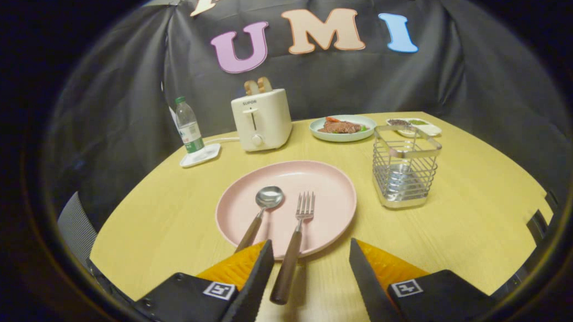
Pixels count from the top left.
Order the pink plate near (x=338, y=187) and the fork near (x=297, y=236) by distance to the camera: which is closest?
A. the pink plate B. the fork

B.

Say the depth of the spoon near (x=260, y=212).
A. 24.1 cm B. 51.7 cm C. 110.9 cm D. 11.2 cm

A.

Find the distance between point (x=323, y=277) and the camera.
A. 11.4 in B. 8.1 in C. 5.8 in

C.

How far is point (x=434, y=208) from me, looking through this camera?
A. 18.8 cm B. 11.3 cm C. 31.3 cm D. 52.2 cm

A.

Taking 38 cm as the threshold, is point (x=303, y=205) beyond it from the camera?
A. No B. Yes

A.

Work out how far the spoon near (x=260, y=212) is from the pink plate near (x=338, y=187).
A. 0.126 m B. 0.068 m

A.

